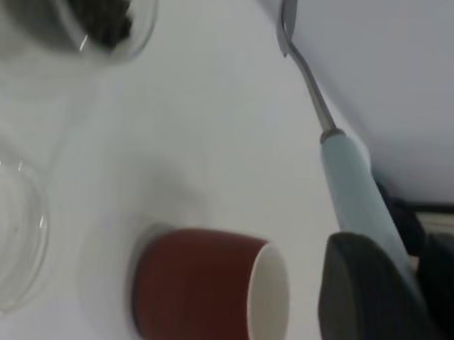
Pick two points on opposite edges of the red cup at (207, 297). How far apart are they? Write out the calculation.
True size ~ 11.5 cm
Edges: (133, 291), (288, 305)
Size in the image = sqrt((288 - 133)**2 + (305 - 291)**2) = 156 px
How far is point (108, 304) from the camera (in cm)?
40.3
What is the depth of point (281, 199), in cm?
66.0
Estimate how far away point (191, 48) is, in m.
0.505
